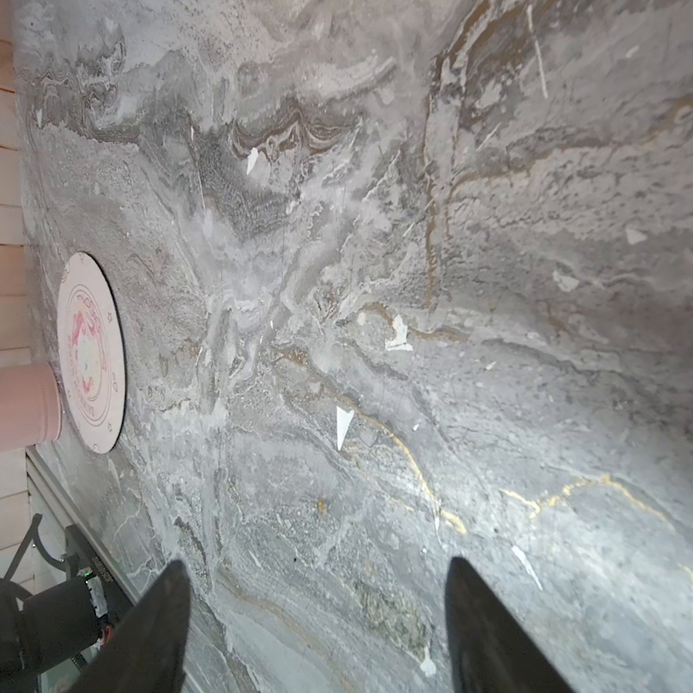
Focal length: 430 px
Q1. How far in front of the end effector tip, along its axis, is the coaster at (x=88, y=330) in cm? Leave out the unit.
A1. 31.4

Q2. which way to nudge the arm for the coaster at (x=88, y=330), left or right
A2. left

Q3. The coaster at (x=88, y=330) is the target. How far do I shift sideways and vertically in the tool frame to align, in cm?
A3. 23.1 to the left, then 9.4 down

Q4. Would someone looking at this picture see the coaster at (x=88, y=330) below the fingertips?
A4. no

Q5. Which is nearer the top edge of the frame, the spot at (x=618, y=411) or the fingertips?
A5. the spot at (x=618, y=411)

